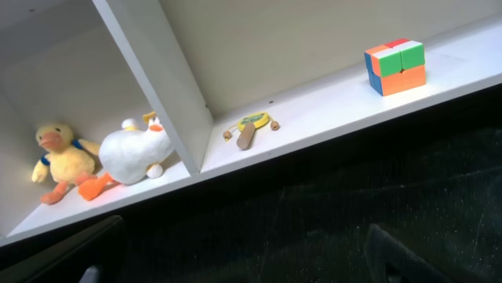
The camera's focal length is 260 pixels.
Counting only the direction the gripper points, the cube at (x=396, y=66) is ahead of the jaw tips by 242 mm.
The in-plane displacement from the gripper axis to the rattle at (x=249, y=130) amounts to 5 mm to the left and 81 mm down.
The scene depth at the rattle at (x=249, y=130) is 362 mm.
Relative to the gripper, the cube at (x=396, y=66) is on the right.
